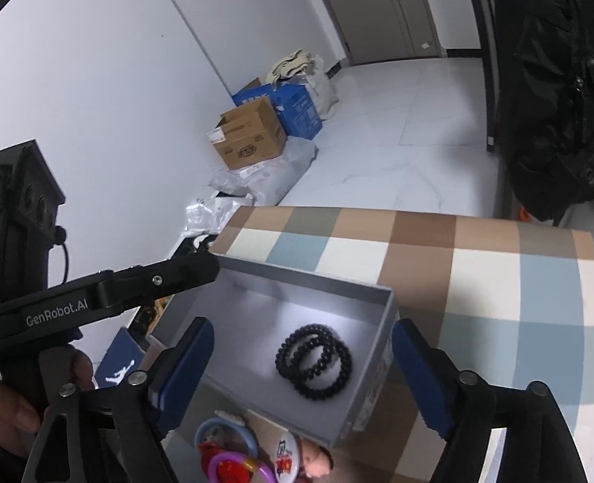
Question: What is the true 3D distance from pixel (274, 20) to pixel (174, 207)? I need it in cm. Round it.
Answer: My estimate is 136 centimeters.

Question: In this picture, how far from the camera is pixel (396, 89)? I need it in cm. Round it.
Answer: Pixel (396, 89) sits about 141 centimeters away.

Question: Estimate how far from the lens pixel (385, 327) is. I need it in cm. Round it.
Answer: 14 centimeters or so.

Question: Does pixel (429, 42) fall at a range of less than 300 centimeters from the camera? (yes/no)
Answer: Yes

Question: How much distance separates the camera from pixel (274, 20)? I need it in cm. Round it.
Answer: Pixel (274, 20) sits about 132 centimeters away.

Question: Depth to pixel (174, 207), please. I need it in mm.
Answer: Close to 1035 millimeters.

